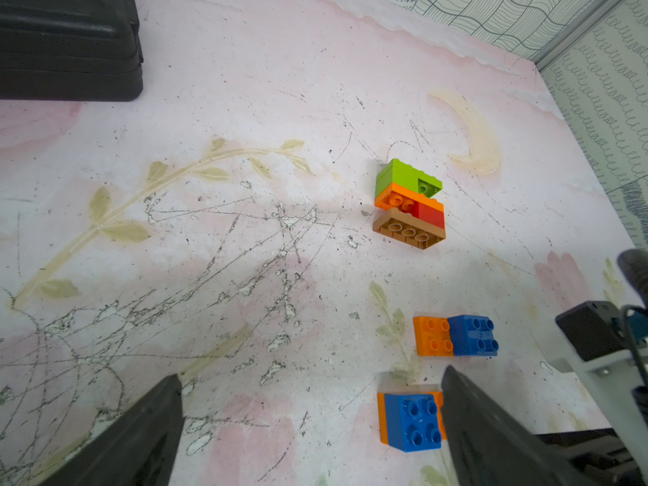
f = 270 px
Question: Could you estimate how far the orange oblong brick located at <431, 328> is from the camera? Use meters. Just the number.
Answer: 0.243

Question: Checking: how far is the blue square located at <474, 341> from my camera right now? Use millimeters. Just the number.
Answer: 234

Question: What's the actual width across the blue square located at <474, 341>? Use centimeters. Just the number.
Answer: 3.7

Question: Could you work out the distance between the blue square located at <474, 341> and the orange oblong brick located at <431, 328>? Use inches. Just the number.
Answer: 1.4

